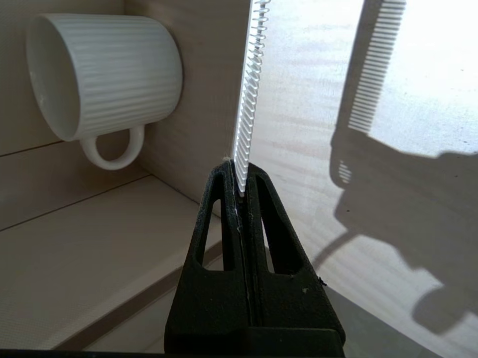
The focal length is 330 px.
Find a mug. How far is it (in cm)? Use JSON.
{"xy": [104, 74], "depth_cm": 22.7}
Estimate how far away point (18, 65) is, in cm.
26.3
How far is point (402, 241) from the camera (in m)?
0.19
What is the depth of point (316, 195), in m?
0.22
